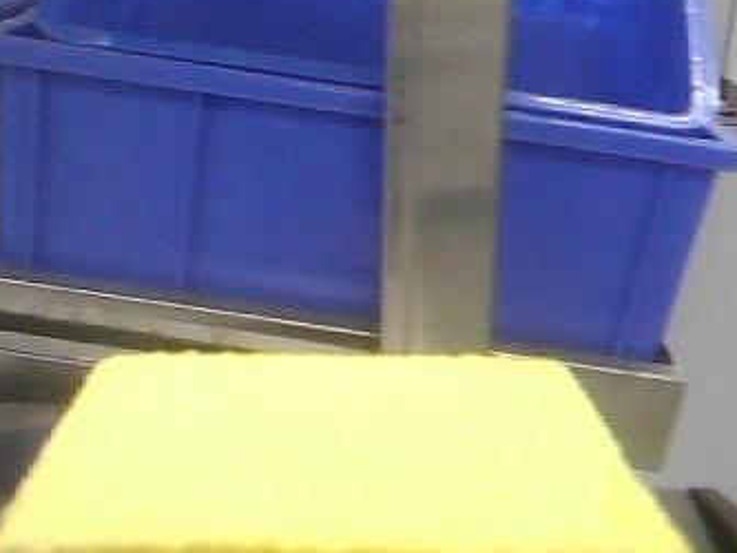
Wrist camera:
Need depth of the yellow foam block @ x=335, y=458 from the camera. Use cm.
around 8.3 cm
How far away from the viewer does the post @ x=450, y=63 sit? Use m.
around 0.578 m
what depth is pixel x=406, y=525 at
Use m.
around 0.074 m
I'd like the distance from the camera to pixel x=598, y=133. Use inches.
around 25.4 in
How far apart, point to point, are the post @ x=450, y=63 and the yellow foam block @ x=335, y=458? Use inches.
around 20.2 in
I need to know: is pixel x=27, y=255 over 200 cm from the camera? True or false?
false
